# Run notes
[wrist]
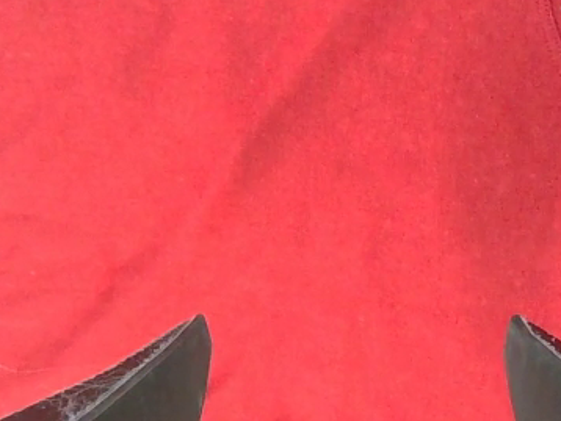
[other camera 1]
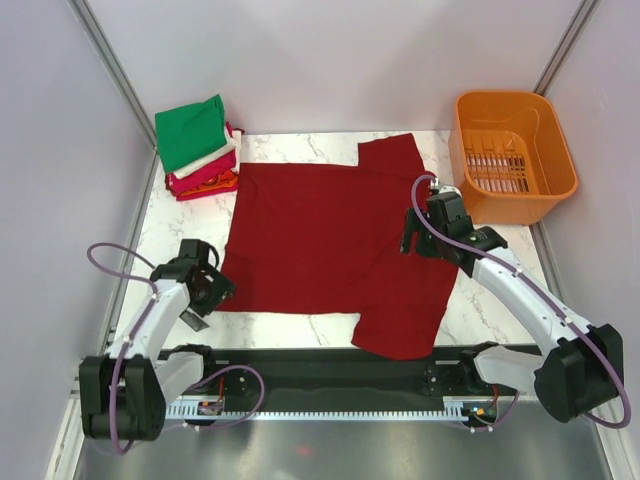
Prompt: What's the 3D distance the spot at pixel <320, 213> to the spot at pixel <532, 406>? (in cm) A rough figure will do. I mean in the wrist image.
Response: about 16 cm

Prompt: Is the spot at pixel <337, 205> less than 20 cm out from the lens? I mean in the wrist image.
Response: no

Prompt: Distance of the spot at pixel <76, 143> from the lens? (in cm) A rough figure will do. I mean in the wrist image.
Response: about 31 cm

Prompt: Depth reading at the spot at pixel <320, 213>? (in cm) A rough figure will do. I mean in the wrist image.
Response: about 27 cm

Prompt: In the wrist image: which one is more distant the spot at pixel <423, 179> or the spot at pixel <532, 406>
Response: the spot at pixel <423, 179>

